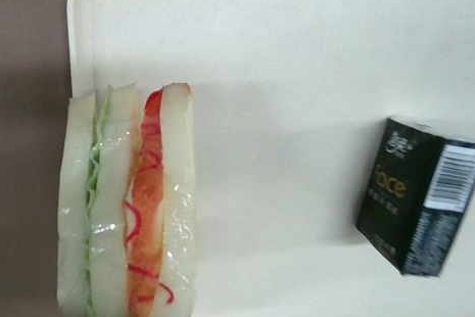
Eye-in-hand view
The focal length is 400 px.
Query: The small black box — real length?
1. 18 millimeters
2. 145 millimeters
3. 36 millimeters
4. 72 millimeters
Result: 4
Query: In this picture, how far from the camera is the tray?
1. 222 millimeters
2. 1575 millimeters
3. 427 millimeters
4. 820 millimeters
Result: 1
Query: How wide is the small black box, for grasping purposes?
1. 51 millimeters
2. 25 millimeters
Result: 1
